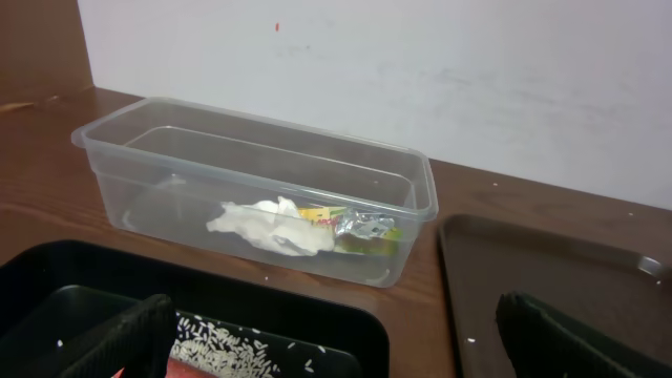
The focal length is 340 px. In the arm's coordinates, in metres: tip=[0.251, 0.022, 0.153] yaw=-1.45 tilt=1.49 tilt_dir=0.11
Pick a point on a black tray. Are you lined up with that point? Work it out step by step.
Black tray: pixel (74, 282)
Spot straight below the gripper: below the picture
Offset right in the picture ≈ -0.184 m
Offset up in the picture ≈ 0.127 m
Picture right, in the arm's axes = (cos(yaw), sin(yaw)) = (cos(-1.45), sin(-1.45)) = (0.121, -0.993)
Picture up, in the arm's axes = (-sin(yaw), cos(yaw)) = (0.993, 0.121)
Move = offset right × picture right + offset up × picture up = -0.184 × (0.121, -0.993) + 0.127 × (0.993, 0.121) = (0.104, 0.198) m
Target = tip + move = (0.251, 0.022) + (0.104, 0.198) = (0.355, 0.220) m
Distance to move = √(0.104² + 0.198²) = 0.224 m
Lined up (within 0.02 m)? 0.224 ≥ 0.02, so no
